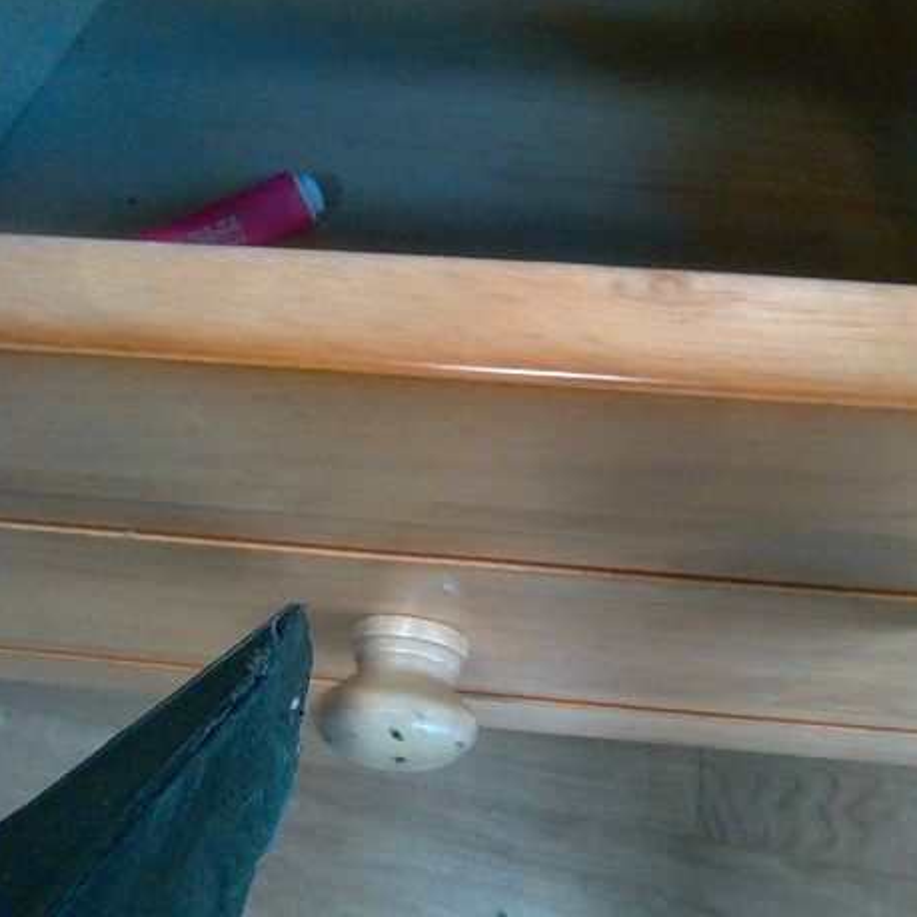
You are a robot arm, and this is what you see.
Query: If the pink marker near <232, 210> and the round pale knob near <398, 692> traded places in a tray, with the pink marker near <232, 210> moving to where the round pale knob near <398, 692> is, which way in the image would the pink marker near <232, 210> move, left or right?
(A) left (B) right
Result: B
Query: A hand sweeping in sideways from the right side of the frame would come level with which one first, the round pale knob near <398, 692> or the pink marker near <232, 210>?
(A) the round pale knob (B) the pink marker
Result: A
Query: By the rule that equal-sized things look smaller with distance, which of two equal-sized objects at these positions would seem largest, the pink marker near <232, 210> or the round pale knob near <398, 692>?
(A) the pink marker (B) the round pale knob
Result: B
